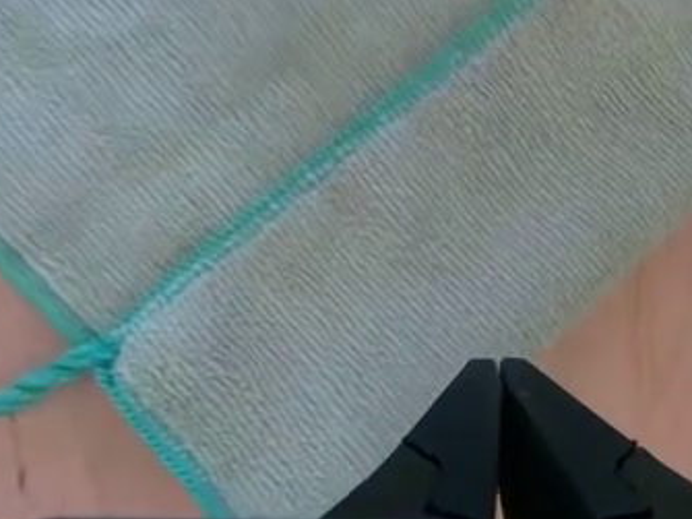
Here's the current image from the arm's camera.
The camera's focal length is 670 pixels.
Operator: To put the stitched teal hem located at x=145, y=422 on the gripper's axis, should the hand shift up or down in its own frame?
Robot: Down.
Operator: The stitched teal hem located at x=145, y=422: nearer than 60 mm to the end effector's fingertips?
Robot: No.
